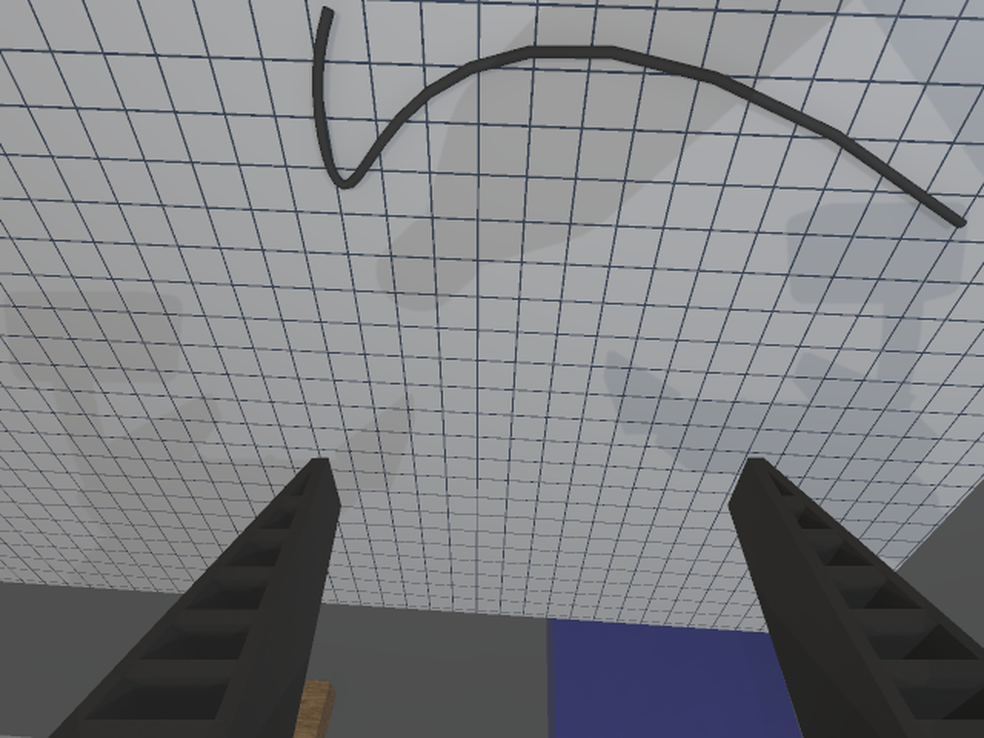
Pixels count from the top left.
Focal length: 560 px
What is the distance that the fingertips are from point <643, 422>?
A. 10.0 centimetres
B. 98.4 centimetres
C. 21.5 centimetres
D. 46.0 centimetres
C

Is point <113, 196> left or right of the gripper, and by how much?
A. right by 18.0 centimetres
B. left by 18.0 centimetres
B

What is the depth gap between the gripper fingertips and point <113, 196>, along the approach direction only?
A. 44.0 centimetres
B. 9.9 centimetres
C. 16.3 centimetres
D. 26.8 centimetres
C

Project the fingertip-to-point <883, 243> vector onto the approach axis: how long is it?
A. 2.1 centimetres
B. 14.3 centimetres
C. 7.6 centimetres
D. 4.0 centimetres
B

